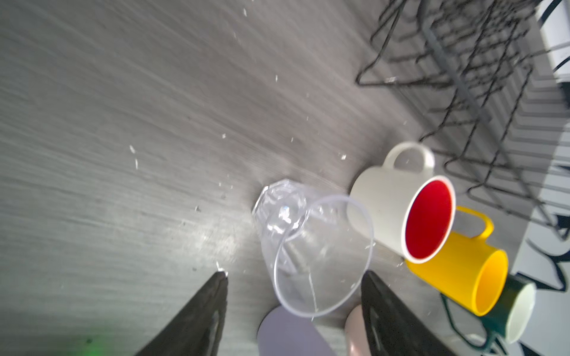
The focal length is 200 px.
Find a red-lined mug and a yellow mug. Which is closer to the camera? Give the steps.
Red-lined mug: at (408, 200), depth ≈ 18.3 cm
Yellow mug: at (466, 271), depth ≈ 24.1 cm
Depths: 18.3 < 24.1
Closer to the camera: red-lined mug
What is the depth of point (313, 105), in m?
0.215
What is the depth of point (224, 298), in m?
0.094
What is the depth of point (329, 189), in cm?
24.1
